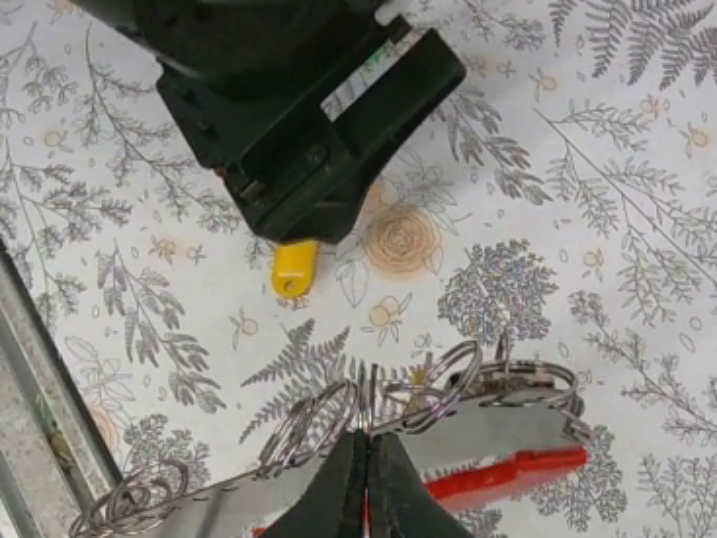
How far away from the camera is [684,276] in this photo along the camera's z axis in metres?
0.395

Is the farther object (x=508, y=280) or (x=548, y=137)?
(x=548, y=137)

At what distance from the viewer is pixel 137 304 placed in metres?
0.400

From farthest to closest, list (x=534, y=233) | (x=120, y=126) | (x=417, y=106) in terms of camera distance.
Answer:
(x=120, y=126) → (x=534, y=233) → (x=417, y=106)

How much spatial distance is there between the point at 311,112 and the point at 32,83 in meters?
0.237

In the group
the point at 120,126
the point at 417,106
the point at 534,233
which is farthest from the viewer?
the point at 120,126

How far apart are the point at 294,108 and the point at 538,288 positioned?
0.570ft

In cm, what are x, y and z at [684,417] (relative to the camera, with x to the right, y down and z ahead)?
(16.1, 7.3, 36.8)

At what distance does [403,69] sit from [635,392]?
19.9cm

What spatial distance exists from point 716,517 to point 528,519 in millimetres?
90

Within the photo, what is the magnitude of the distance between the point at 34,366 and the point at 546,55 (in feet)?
1.072

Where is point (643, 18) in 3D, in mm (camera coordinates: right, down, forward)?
(166, -144, 455)

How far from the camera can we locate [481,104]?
0.437m

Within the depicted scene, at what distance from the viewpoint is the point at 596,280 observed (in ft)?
1.299

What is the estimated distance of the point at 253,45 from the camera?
0.849 ft

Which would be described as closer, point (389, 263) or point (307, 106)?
point (307, 106)

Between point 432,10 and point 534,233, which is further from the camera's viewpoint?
point 432,10

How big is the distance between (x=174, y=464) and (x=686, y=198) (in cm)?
30.1

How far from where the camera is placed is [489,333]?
0.387m

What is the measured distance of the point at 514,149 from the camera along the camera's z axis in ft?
1.398

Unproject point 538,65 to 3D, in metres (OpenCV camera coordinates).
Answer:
(0.102, -0.114, 0.445)

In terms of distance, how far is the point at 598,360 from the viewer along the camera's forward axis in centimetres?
38.0

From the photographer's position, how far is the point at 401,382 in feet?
1.239
